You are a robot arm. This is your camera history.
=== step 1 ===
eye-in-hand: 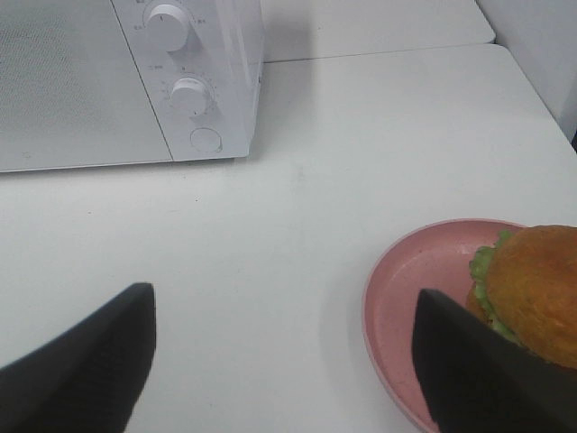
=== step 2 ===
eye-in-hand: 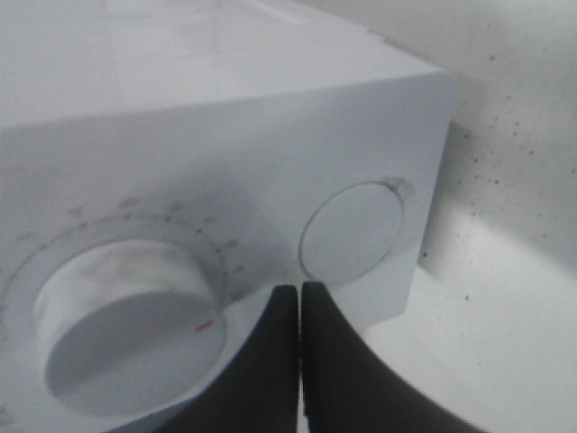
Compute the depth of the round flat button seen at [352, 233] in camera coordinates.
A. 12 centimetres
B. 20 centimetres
A
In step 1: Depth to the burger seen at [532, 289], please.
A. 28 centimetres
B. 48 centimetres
A
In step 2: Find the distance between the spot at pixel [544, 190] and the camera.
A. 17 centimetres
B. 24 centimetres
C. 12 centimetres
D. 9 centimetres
C
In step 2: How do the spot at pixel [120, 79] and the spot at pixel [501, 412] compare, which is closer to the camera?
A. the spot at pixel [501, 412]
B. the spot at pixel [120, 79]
B
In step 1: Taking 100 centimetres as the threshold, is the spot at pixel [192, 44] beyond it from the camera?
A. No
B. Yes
A
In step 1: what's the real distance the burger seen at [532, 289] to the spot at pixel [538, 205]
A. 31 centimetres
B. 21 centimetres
B
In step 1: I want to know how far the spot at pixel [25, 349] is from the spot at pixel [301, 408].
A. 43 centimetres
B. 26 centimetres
B
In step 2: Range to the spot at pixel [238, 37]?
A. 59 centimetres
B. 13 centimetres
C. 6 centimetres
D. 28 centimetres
B
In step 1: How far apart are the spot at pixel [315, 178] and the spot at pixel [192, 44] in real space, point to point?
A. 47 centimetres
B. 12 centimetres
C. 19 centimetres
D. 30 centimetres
C
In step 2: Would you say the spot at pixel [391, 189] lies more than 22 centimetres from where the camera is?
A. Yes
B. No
B
